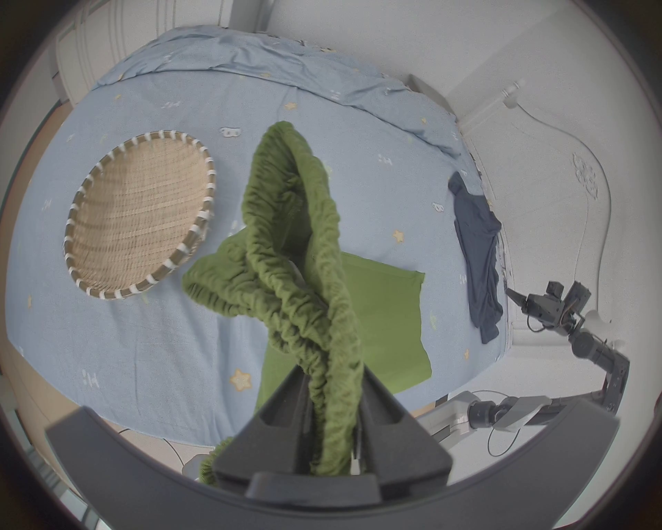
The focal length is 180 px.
**Compute the depth of point (492, 321) in camera coordinates. I need it in cm.**
49.6cm

**How much depth separates point (181, 178) from point (409, 360)? I need it in cm.**
7.9cm

**Give me the depth of point (406, 215). I need it in cm.**
44.0cm

**What distance is there between point (377, 139) and point (181, 178)? I need it in cm.**
52.3cm

**How far is point (363, 131) from point (437, 131)? I need it in cm.**
40.0cm

**Is it more than 90cm from the camera to point (363, 131)? Reply YES or NO.**
NO

**Which is farther out, point (437, 131) or point (377, 139)?**
point (437, 131)

